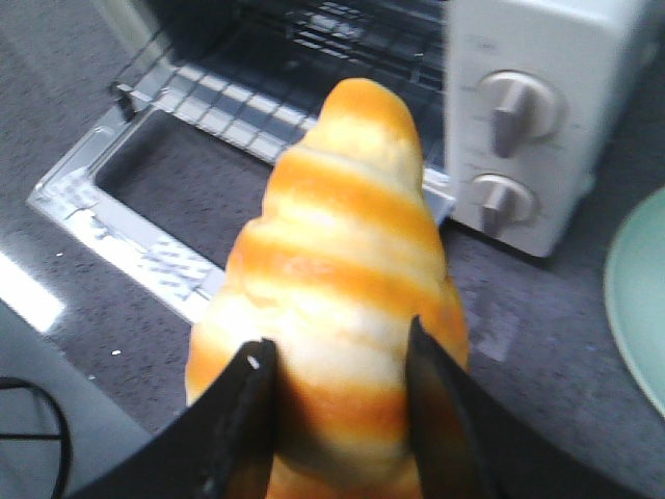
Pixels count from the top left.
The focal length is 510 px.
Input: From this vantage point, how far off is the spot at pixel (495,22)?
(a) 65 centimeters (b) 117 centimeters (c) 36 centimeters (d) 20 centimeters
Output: d
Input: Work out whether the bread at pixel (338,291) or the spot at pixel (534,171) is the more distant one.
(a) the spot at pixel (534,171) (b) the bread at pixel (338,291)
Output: a
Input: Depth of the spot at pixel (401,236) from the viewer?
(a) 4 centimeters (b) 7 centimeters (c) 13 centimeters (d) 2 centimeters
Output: c
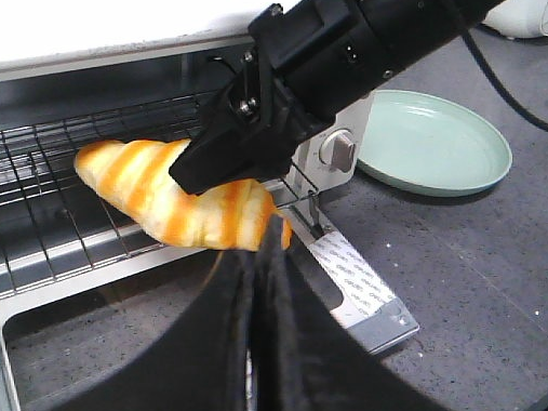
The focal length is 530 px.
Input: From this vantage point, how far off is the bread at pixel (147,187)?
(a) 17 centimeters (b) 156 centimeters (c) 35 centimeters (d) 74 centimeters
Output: c
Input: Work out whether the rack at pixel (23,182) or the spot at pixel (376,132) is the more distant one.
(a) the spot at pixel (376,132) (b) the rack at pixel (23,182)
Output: a
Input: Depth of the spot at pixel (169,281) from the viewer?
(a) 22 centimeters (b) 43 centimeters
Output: b
